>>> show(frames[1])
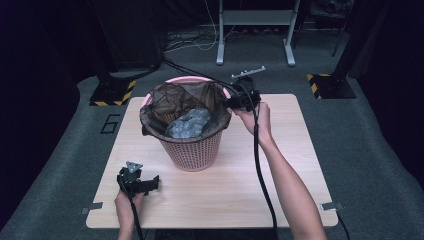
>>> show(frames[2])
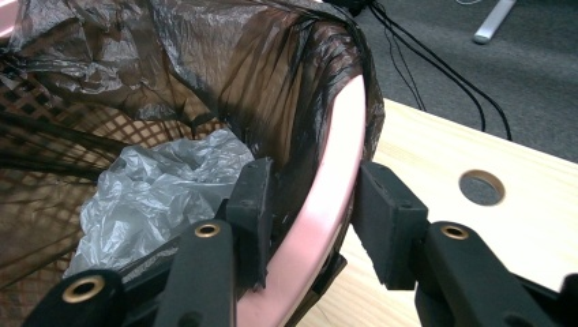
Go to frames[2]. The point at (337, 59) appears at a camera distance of 10.0 centimetres.
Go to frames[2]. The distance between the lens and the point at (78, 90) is 21.7 centimetres.
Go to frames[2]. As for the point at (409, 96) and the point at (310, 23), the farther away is the point at (409, 96).
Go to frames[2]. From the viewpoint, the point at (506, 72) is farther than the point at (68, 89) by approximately 107.6 centimetres.
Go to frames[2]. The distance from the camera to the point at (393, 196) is 7.3 centimetres.
